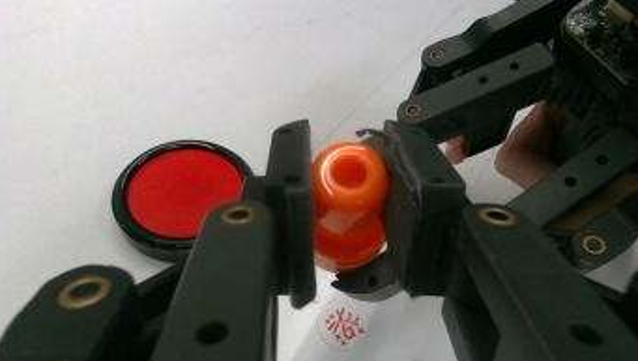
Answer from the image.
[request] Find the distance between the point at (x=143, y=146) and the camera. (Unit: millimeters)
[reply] 228 millimeters
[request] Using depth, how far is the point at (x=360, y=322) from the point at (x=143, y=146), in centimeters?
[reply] 15.1 centimeters
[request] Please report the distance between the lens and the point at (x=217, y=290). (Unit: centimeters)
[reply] 6.0 centimeters
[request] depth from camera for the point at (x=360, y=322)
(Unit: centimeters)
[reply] 18.0 centimeters
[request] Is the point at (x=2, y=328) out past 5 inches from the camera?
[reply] yes
